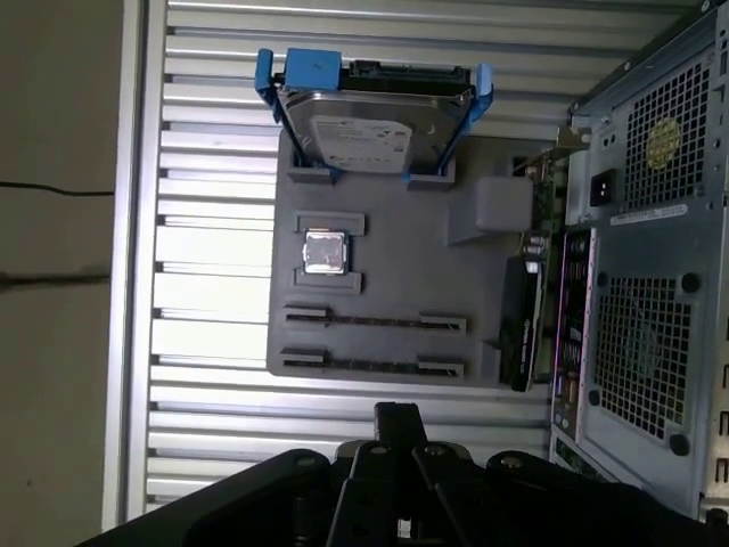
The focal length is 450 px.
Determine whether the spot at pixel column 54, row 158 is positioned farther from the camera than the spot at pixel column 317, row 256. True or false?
True.
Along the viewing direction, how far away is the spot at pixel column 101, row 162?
115.2 cm.
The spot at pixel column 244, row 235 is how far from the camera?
37.6 cm.
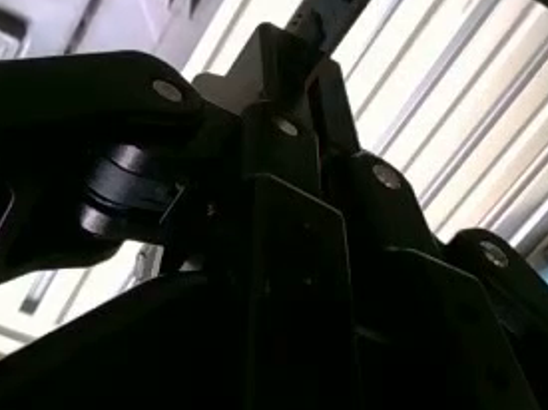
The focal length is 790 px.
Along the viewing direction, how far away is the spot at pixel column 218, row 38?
36.0 cm.
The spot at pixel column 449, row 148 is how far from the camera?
40.4 cm.
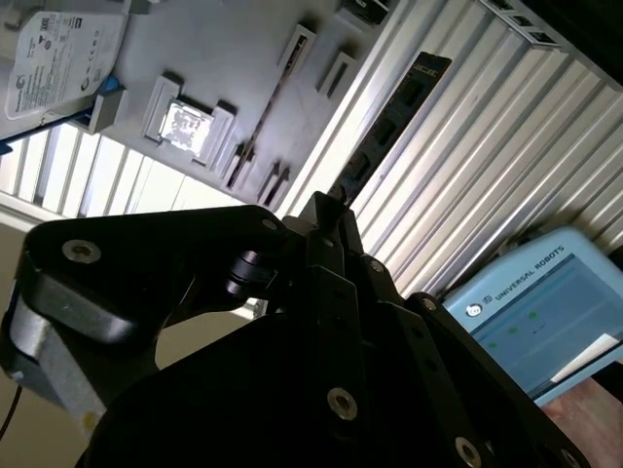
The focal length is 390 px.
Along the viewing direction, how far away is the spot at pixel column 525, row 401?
8.9 cm.
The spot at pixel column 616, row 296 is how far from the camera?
40.1 cm.
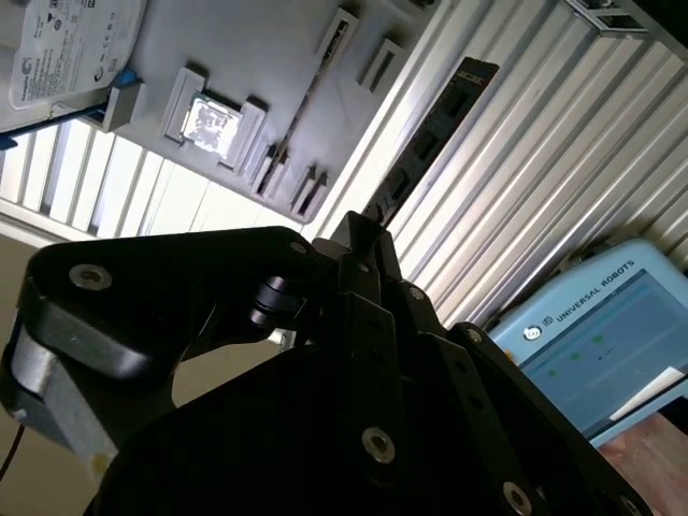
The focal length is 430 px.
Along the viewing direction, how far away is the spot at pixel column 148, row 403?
7.0 cm.
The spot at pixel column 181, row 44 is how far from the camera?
29.4 cm.
